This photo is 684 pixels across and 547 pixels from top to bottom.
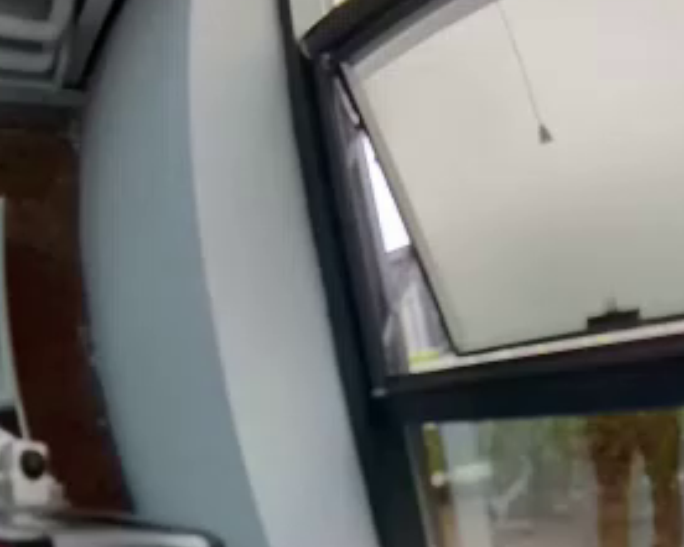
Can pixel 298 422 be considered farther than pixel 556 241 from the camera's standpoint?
No

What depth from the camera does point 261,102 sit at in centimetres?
81.0

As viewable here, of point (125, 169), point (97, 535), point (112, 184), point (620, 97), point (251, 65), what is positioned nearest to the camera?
point (97, 535)

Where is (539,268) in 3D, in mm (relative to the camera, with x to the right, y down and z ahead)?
(432, -29, 773)

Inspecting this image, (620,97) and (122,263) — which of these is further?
(122,263)

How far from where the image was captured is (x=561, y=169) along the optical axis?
70.1 cm

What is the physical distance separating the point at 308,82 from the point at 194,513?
3.271 feet

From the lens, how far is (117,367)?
1129 millimetres

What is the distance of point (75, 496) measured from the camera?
3.697 ft

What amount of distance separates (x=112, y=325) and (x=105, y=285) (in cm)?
14.5

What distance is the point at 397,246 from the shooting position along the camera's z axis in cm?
91.9

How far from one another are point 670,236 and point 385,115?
68.4cm

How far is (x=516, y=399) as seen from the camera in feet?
1.671

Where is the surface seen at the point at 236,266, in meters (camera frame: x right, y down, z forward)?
(-0.177, -0.016, 0.645)

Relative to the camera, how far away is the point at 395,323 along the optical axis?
0.812 m

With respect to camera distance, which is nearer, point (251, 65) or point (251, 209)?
point (251, 209)

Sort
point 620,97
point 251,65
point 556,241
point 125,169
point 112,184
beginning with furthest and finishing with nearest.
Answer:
point 112,184, point 125,169, point 251,65, point 556,241, point 620,97

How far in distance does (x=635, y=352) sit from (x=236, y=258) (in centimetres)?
62.8

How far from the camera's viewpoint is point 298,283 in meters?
0.731

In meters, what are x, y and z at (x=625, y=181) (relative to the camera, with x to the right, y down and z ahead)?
(0.534, -0.213, 0.623)

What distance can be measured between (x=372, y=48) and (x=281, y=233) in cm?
50.2

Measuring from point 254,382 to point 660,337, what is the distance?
24.05 inches

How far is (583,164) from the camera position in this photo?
0.671 m
